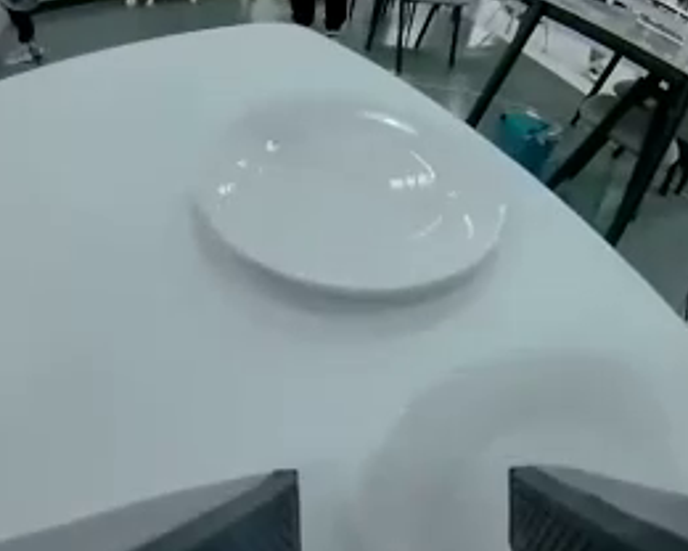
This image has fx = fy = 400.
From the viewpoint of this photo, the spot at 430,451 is 0.151m away.
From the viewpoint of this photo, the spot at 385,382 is 0.159m away.
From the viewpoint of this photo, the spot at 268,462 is 0.158m away.
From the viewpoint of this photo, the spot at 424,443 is 0.151m away.
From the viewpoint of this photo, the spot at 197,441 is 0.162m away.
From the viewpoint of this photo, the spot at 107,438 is 0.168m away.
